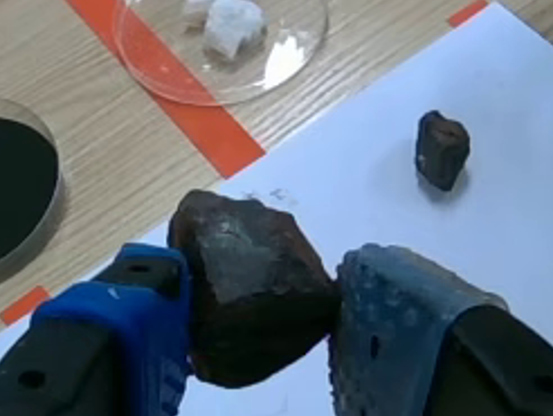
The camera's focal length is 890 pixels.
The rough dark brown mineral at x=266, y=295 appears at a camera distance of 137 mm.
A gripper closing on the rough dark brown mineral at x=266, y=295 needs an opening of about 21 mm.
